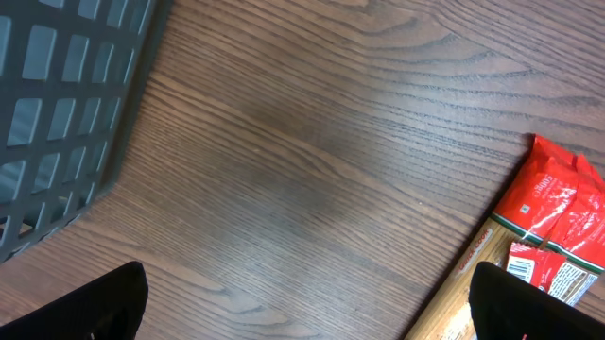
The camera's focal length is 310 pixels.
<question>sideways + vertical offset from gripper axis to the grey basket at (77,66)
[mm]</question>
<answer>The in-plane displacement from the gripper axis to the grey basket at (77,66) amounts to 128 millimetres to the left and 50 millimetres up.</answer>
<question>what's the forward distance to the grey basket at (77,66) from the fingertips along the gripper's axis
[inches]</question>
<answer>Only counting the approach direction, the grey basket at (77,66) is forward of the fingertip plane by 4.3 inches.</answer>
